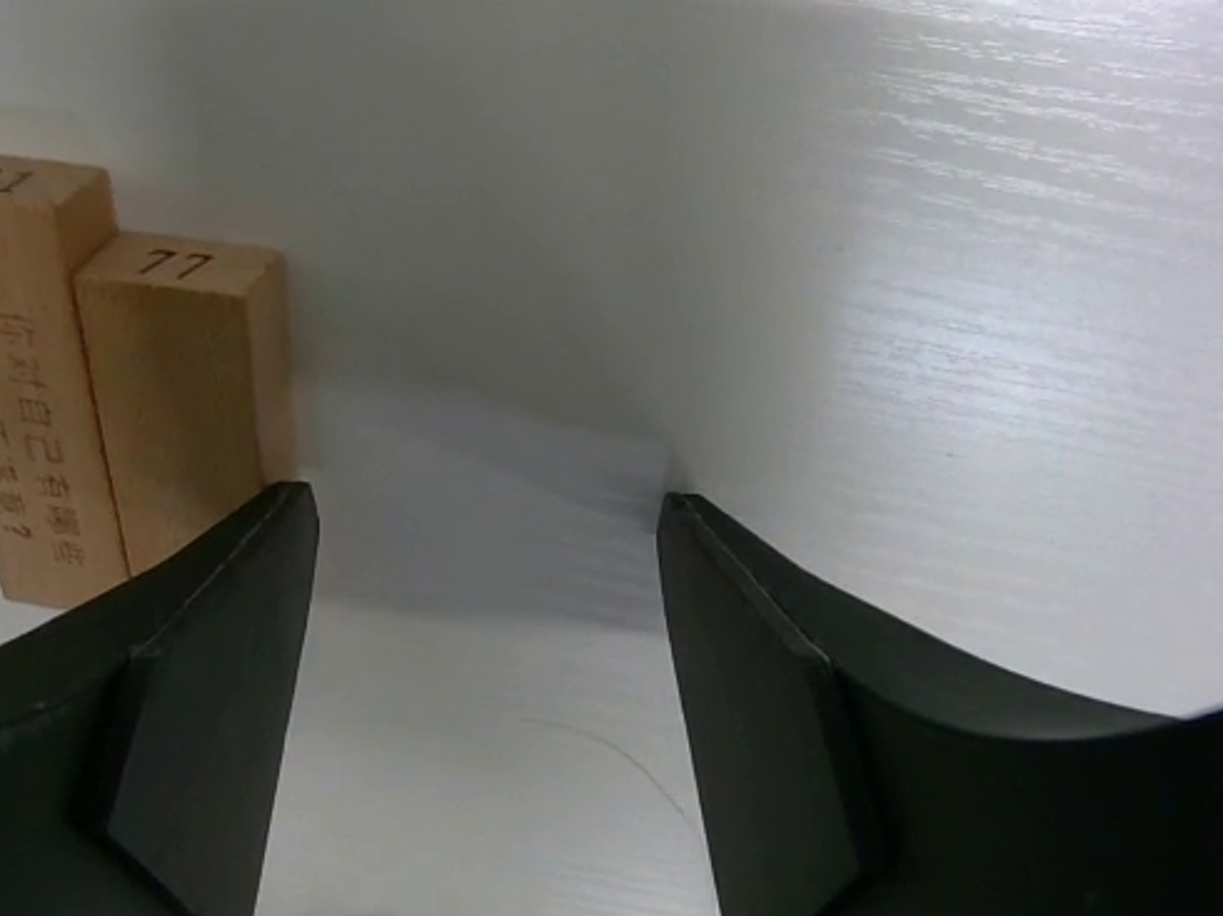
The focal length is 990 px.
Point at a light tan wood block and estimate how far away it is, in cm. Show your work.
Position in the image: (183, 315)
Edges: (99, 408), (288, 375)
Span in pixels = sqrt((288 - 99)^2 + (408 - 375)^2) = 192 px
Physical span ≈ 2.7 cm
Depth = focal length * physical span / span in pixels = 990 * 2.7 / 192 = 13.9 cm
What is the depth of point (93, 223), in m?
0.132
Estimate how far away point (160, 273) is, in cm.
12.8
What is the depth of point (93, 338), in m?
0.132
